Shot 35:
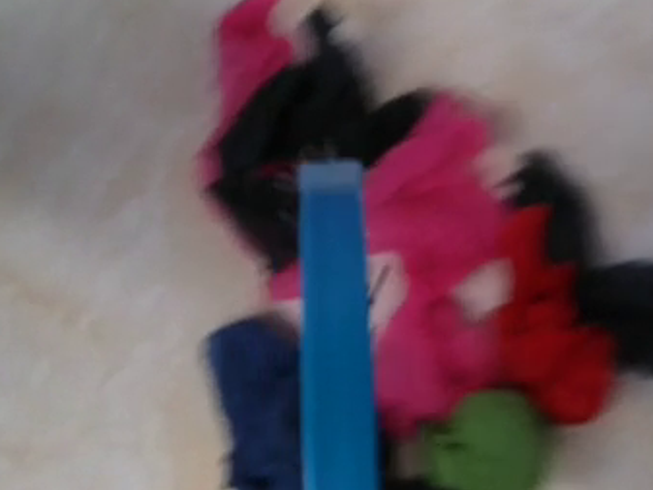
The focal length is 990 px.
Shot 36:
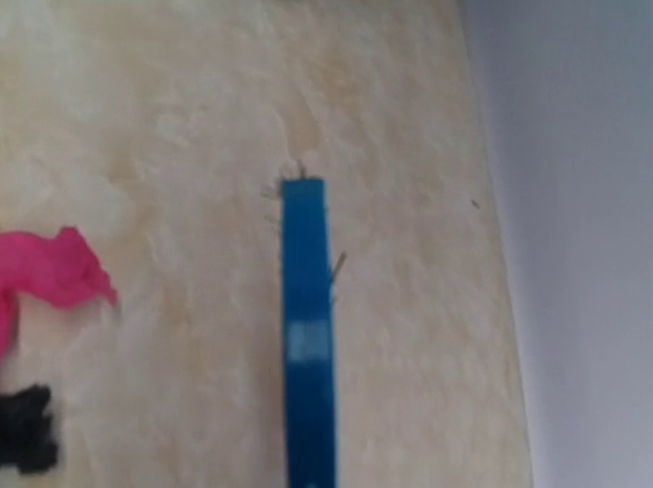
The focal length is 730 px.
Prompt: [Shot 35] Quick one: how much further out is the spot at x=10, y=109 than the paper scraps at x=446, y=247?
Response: around 8.6 centimetres

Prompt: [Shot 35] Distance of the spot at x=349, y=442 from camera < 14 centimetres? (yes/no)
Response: yes

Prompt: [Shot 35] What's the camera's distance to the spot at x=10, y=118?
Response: around 37.2 centimetres

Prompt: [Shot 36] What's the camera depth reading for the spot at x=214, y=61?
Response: around 30.8 centimetres

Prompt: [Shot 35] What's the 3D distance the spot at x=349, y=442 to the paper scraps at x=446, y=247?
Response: around 18.9 centimetres

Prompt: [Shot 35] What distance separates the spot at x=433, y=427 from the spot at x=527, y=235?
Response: around 5.9 centimetres

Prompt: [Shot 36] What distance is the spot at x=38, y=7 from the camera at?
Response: around 24.4 centimetres

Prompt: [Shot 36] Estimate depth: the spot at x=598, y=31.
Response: around 47.7 centimetres

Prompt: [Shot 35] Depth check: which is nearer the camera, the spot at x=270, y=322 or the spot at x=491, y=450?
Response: the spot at x=491, y=450

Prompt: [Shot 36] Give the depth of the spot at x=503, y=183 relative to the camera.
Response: around 51.3 centimetres

